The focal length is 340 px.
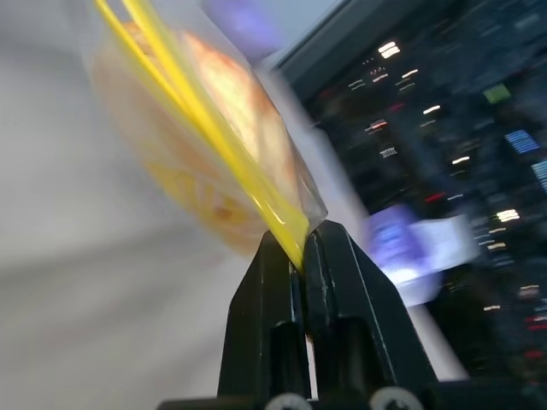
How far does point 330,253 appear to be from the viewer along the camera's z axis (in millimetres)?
73

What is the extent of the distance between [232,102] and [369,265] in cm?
5.8

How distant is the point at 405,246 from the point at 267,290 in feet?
1.518

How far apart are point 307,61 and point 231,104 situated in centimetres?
81.1

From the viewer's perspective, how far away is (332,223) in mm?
87

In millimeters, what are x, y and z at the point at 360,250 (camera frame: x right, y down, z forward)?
(20, 10, 74)

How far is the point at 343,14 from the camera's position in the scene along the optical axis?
0.785m

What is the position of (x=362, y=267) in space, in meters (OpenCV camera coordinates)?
(0.019, 0.013, 0.070)

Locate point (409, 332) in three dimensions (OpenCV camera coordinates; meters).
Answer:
(0.025, 0.023, 0.061)

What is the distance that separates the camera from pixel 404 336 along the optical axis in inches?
2.39

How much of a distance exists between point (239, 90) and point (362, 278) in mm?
66

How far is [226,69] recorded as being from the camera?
10.2cm

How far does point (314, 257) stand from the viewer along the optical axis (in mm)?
73

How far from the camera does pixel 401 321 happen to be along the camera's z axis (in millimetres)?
62

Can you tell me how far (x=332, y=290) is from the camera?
0.216 ft

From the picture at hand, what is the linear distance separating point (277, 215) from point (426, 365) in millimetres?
40

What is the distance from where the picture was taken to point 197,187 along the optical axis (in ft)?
0.360
